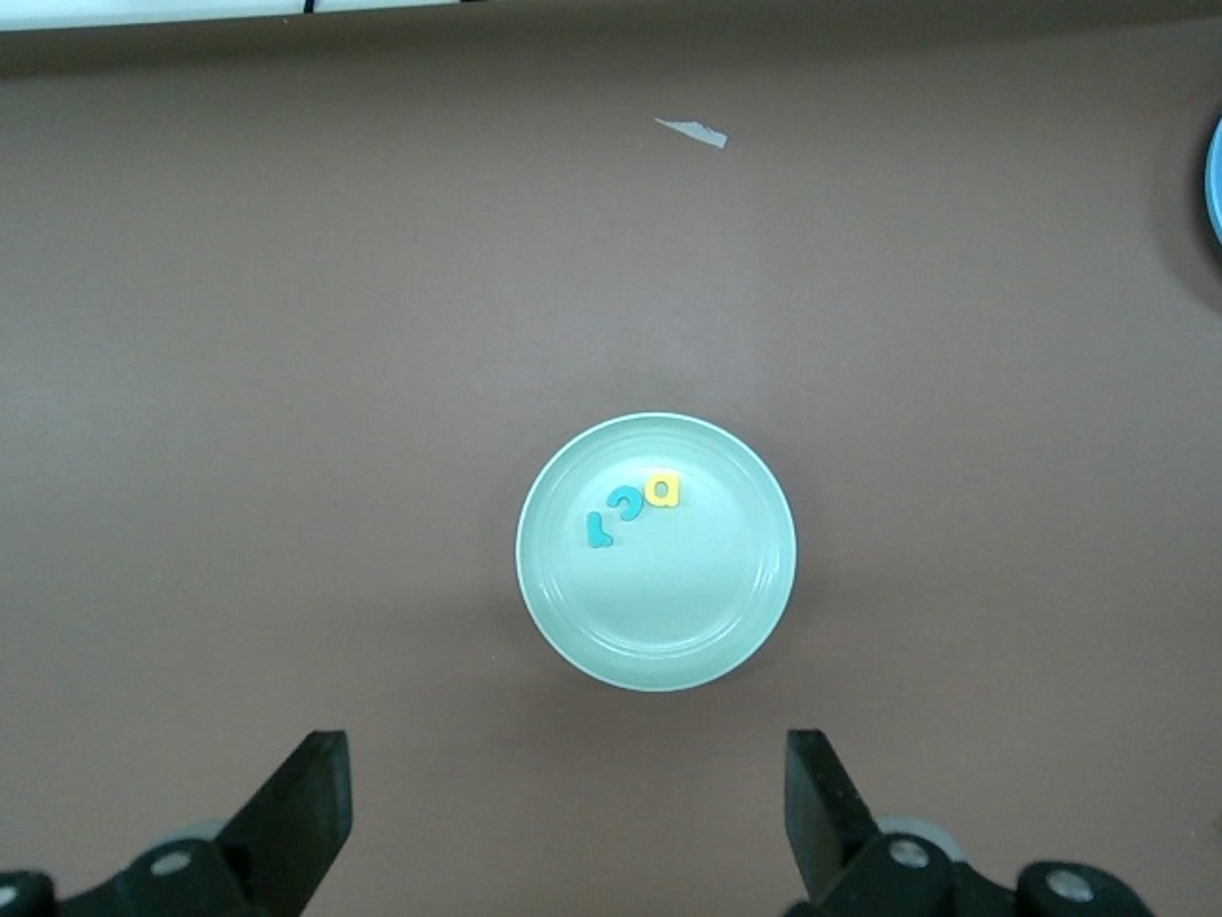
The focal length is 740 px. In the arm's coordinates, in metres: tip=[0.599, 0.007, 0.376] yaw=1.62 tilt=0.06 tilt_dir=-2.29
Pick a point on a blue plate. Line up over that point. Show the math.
Blue plate: pixel (655, 526)
Where the gripper would land: (625, 526)
Gap right in the picture ≈ 0.023 m
Gap up in the picture ≈ 0.000 m
Picture right, in the arm's axes = (cos(yaw), sin(yaw)) = (cos(1.62), sin(1.62)) = (-0.049, 0.999)
Picture up, in the arm's axes = (-sin(yaw), cos(yaw)) = (-0.999, -0.049)
Move = gap right × picture right + gap up × picture up = 0.023 × (-0.049, 0.999) + 0.000 × (-0.999, -0.049) = (-0.001, 0.023) m
Goal = tip + move = (0.599, 0.007) + (-0.001, 0.023) = (0.598, 0.030) m
Distance to move = √((-0.001)² + 0.023²) = 0.023 m
Lined up before moving (within 0.02 m)? 0.023 ≥ 0.02, so no
